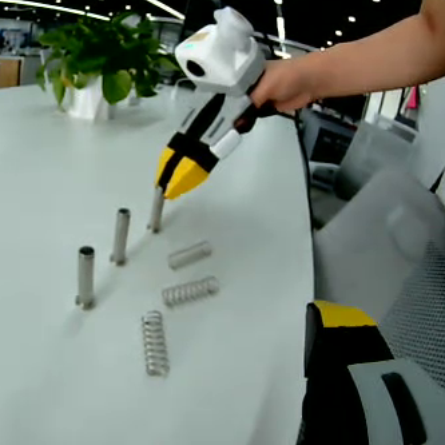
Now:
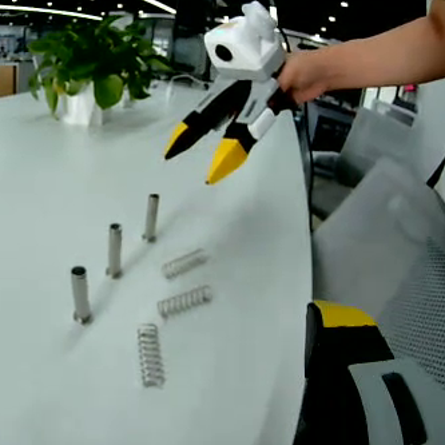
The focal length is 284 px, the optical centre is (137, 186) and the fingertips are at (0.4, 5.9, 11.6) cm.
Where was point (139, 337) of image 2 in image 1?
[143, 325]
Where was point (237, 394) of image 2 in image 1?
[240, 387]
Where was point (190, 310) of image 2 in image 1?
[195, 301]
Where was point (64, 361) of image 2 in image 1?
[66, 346]
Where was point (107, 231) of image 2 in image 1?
[114, 216]
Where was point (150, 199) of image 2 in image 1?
[156, 190]
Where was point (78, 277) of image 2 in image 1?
[85, 257]
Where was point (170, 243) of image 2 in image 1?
[174, 235]
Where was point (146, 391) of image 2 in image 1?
[149, 380]
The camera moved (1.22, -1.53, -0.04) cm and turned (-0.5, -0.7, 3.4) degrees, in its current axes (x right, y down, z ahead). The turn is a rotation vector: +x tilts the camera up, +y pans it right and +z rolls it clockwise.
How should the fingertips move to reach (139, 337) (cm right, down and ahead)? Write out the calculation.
Same point in image 1: (143, 325)
Lens distortion: large, but it mostly cancels out here
Without the rotation = (143, 325) rotated by (0.5, 0.7, -3.4) degrees = (155, 321)
Disparity in x = 155 - 139 = 16 px
Pixels from centre = 155 - 137 = 18 px
Depth = (focal length · move right - pixels from centre · move ahead) / disparity = (284 · 1.22 - 18 · (-0.04)) / 16 = (346.48 - (-0.72)) / 16 = 347.2 / 16 = 21.7 cm
Right of the camera ≈ 0.2 cm
Down from the camera ≈ 12.8 cm
Offset = (right, down, depth) - fingertips = (0.2, 12.8, 21.7) - (0.4, 5.9, 11.6) = (-0.2, 6.9, 10.1) cm
Between the fingers? no
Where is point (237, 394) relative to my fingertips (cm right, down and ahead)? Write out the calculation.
Same point in image 1: (240, 387)
Lens distortion: too large to triangulate
Depth ≈ 15.9 cm
Right of the camera ≈ 7.4 cm
Down from the camera ≈ 15.5 cm
Offset = (right, down, depth) - fingertips = (7.4, 15.5, 15.9) - (0.4, 5.9, 11.6) = (7.0, 9.6, 4.3) cm
Between the fingers? no
